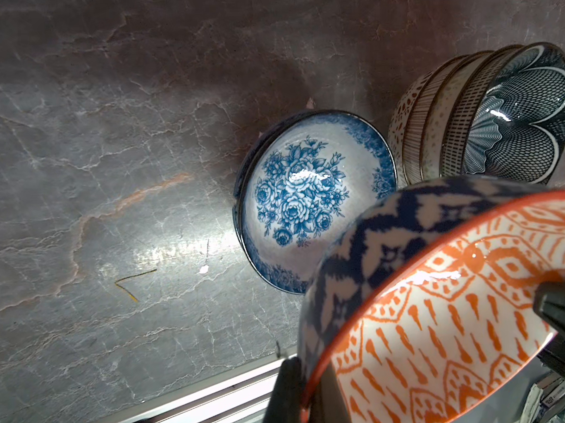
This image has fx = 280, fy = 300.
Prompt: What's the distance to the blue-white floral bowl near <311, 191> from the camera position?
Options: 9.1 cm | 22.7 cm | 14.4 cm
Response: 22.7 cm

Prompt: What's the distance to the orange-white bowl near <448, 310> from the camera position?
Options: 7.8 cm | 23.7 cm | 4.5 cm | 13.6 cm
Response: 13.6 cm

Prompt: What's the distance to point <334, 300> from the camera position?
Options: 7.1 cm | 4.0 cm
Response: 7.1 cm

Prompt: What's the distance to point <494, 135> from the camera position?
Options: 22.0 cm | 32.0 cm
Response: 22.0 cm

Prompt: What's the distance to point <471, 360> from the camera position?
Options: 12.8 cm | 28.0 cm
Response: 12.8 cm

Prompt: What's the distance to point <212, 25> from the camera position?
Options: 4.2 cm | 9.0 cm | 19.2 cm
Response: 19.2 cm

